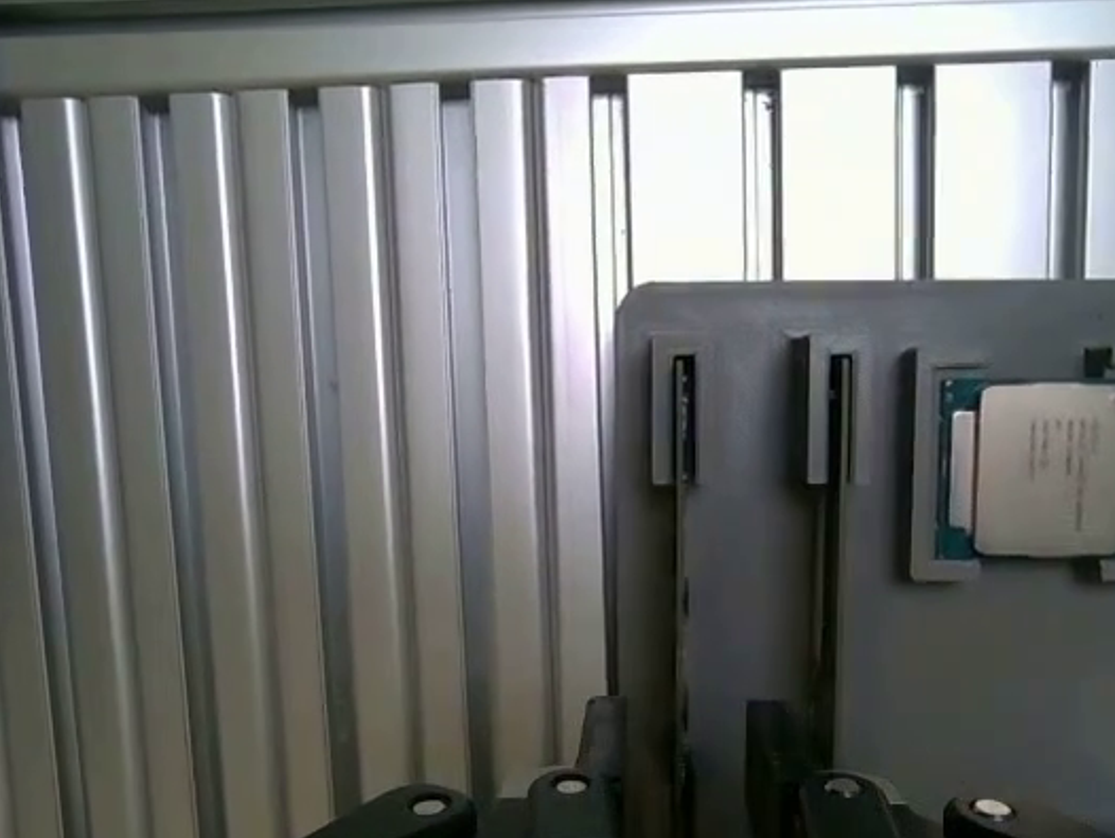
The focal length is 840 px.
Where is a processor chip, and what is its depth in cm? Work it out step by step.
Position in the image: (1056, 442)
Opposite edges: (1054, 382), (1054, 556)
Span in the image = 556 − 382 = 174 px
Real span ≈ 4.2 cm
Distance = focal length × real span ÷ span in the image = 840 × 4.2 ÷ 174 = 20.3 cm
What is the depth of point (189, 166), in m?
0.222
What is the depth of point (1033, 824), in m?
0.097
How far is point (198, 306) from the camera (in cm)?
22.6
